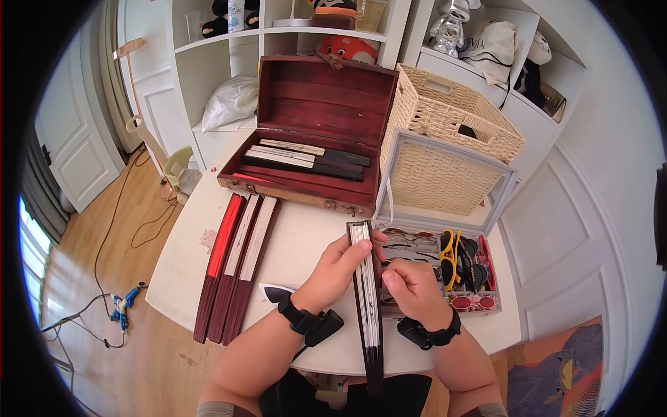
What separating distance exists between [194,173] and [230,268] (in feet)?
3.950

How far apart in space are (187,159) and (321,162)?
4.075ft

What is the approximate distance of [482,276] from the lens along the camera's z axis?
1.270 ft

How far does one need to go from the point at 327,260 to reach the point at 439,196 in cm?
36.1

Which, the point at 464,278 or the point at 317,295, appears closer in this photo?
the point at 317,295

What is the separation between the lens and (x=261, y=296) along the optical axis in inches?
13.72

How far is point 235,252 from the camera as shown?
0.377 m

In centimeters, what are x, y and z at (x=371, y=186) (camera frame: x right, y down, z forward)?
(6.5, -7.8, 54.7)

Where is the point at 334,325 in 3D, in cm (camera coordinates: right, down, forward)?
(-1.9, 17.0, 30.5)

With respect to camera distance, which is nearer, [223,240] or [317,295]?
[317,295]

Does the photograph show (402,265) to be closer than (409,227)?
Yes

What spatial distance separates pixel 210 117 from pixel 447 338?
0.933m

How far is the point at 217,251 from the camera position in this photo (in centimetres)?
36.5

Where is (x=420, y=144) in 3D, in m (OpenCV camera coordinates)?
(0.146, -0.143, 0.389)

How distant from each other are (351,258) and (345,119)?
484 millimetres

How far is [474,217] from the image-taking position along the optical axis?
22.04 inches

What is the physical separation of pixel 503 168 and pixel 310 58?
0.537 m

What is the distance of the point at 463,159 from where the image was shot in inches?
15.89

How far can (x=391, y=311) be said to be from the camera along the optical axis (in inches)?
13.63

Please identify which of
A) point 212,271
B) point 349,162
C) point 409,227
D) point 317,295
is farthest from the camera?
point 349,162

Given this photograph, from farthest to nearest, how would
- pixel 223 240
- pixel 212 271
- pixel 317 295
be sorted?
pixel 223 240 > pixel 212 271 > pixel 317 295

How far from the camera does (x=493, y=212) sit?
0.451 m

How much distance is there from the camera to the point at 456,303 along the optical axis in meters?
0.366
